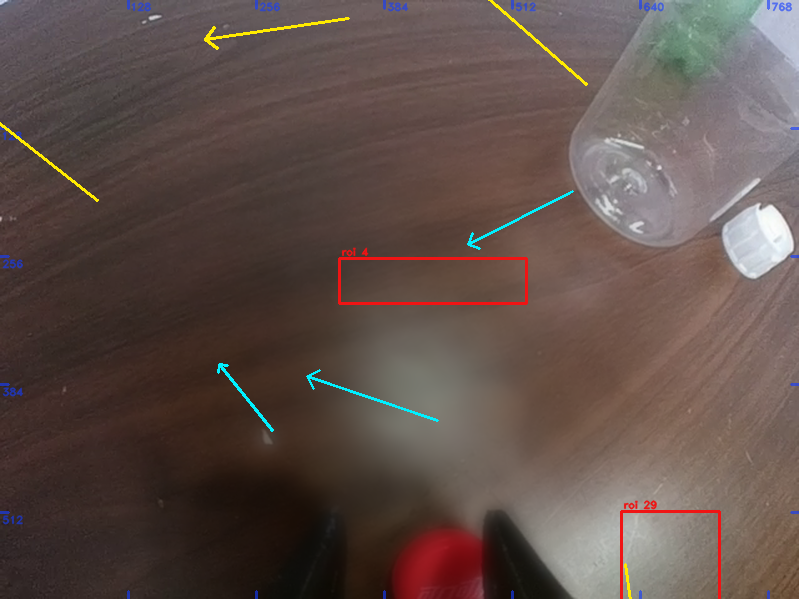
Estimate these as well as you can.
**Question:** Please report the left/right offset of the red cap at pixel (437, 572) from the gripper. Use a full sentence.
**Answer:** I need to move sideways to line up with the red cap at pixel (437, 572), and the move is 6 mm right.

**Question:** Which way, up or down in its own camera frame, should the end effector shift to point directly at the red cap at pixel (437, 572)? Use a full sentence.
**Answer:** Going by the hand-eye camera, the hand must shift toward the red cap at pixel (437, 572) down.

